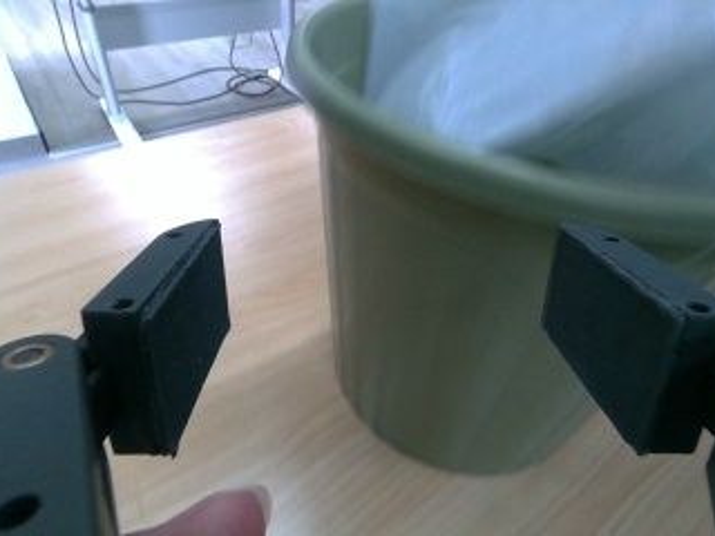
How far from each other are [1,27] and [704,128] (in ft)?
10.405

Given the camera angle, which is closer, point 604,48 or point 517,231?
point 517,231

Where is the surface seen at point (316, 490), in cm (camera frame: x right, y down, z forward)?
(-2.2, 11.7, 25.3)

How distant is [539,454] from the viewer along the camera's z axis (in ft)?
0.841

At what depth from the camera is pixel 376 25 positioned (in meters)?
0.228

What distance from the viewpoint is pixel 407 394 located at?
230 millimetres

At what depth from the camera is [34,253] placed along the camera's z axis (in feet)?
1.212

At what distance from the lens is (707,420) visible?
76 millimetres

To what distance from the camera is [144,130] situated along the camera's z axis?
177.1 centimetres

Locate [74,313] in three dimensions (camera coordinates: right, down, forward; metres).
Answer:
(-0.194, 0.031, 0.329)

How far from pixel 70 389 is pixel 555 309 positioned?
9.1 centimetres

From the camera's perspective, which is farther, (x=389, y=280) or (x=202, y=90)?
(x=202, y=90)

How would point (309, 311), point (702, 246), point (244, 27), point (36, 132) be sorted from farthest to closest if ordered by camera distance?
1. point (244, 27)
2. point (36, 132)
3. point (309, 311)
4. point (702, 246)

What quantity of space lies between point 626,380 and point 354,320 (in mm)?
152

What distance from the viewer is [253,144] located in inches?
20.56

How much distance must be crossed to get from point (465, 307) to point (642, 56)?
103 mm

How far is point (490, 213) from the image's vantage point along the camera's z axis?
138 millimetres

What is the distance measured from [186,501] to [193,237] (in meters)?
0.200

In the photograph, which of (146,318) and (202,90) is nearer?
(146,318)

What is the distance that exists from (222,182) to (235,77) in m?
1.930

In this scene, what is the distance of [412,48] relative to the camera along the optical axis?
0.220 metres

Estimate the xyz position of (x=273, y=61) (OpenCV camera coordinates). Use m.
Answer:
(-0.403, -0.994, 2.315)

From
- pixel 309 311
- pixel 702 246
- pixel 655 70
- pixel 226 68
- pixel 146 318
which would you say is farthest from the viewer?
pixel 226 68
